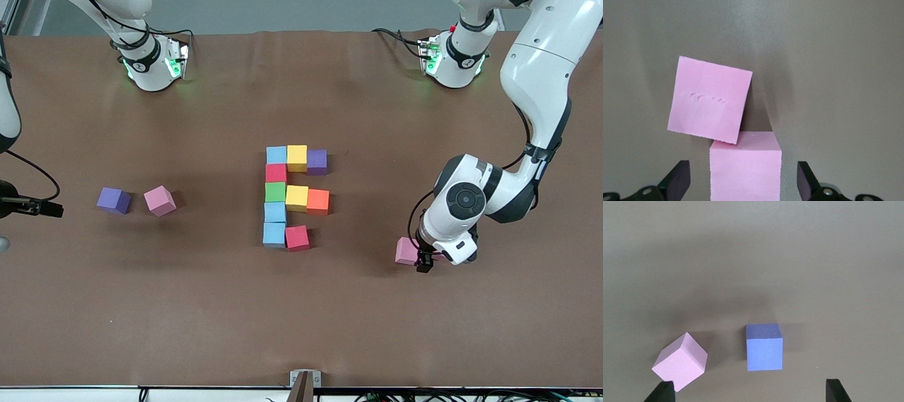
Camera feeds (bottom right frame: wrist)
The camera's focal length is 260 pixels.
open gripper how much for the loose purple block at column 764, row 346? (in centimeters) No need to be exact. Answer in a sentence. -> A gripper closing on the loose purple block at column 764, row 346 needs an opening of about 6 centimeters.
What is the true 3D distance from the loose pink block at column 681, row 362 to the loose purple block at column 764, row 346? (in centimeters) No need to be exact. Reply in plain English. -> Straight-line distance, the loose pink block at column 681, row 362 to the loose purple block at column 764, row 346: 14 centimeters.
